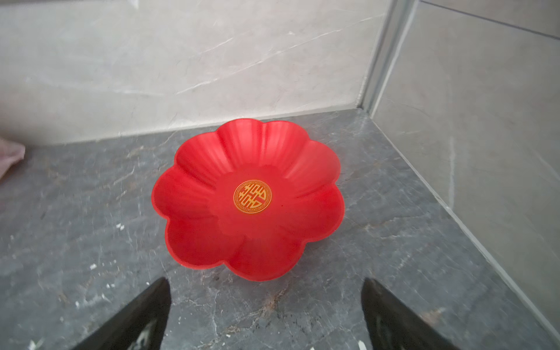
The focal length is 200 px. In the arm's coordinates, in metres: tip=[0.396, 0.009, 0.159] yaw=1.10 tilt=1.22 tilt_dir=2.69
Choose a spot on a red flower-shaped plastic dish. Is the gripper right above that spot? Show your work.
Red flower-shaped plastic dish: at (212, 181)
Spot straight below the gripper: (273, 330)
Error right in the picture ≈ -0.098 m
Error up in the picture ≈ 0.188 m
Picture right, in the arm's axes = (cos(yaw), sin(yaw)) = (cos(1.10), sin(1.10)) = (0.454, 0.891)
Picture up, in the arm's axes = (-sin(yaw), cos(yaw)) = (-0.891, 0.454)
Move = error right × picture right + error up × picture up = -0.098 × (0.454, 0.891) + 0.188 × (-0.891, 0.454) = (-0.212, -0.002) m
New position = tip + move = (0.396, 0.009) + (-0.212, -0.002) = (0.184, 0.007) m
Distance to move = √((-0.212)² + (-0.002)²) = 0.212 m
Lined up (within 0.02 m)? 0.212 ≥ 0.02, so no
